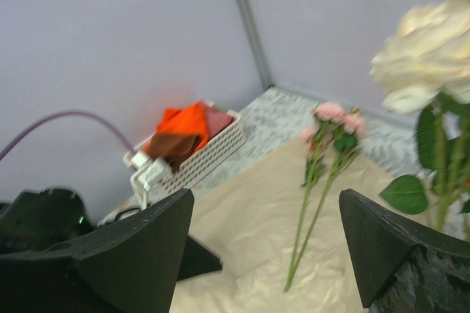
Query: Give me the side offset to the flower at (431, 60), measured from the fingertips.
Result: right: 8.1 centimeters
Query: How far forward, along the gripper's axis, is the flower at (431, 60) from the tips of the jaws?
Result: 4.5 centimeters
